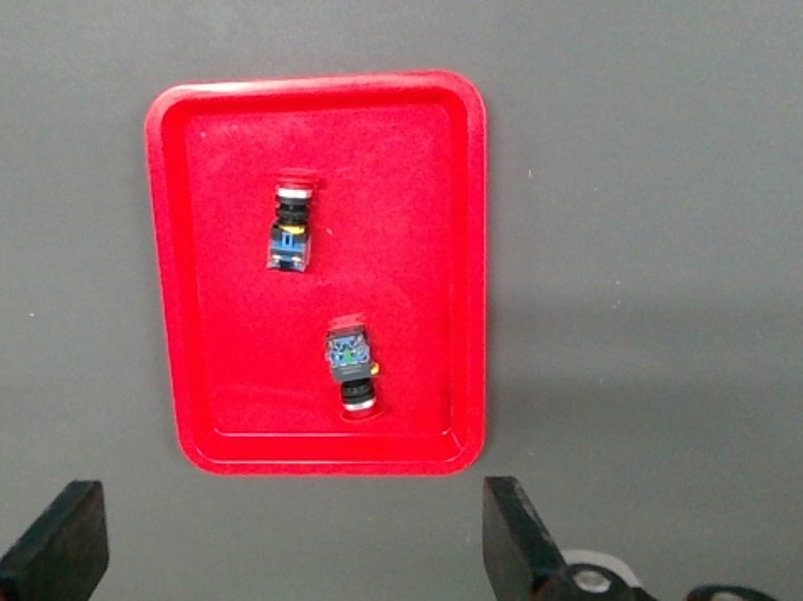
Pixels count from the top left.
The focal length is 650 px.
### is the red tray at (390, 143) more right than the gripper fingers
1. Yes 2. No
1.

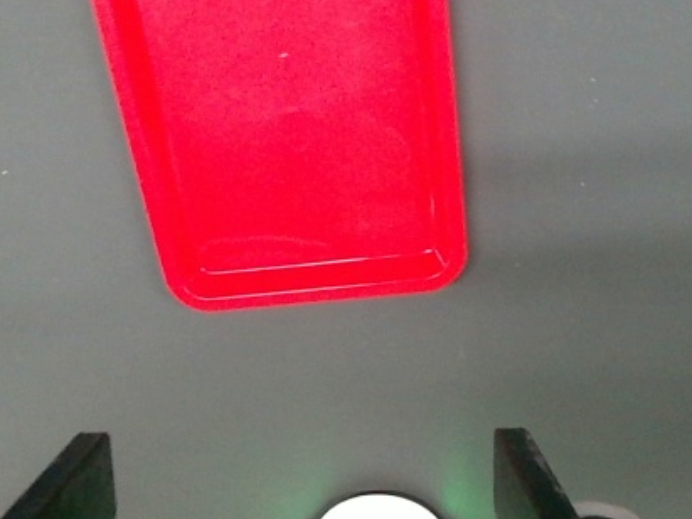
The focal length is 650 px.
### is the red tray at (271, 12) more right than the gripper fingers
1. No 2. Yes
1.

